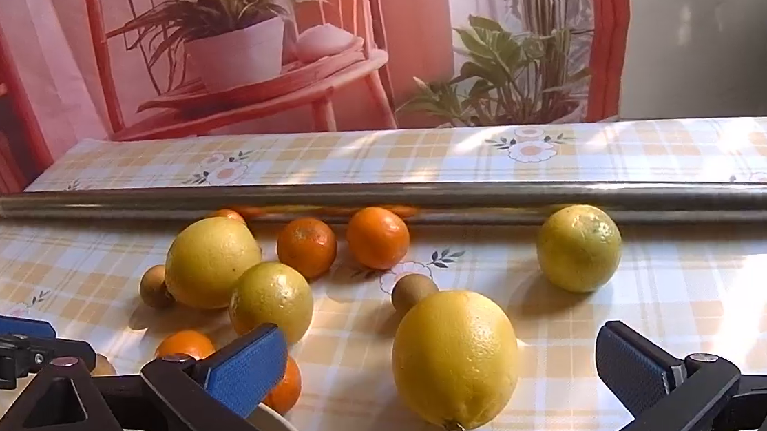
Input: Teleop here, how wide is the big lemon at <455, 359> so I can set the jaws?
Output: About 5.2 centimetres, judging by the image.
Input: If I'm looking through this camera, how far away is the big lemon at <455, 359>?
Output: 19.4 centimetres from the camera.
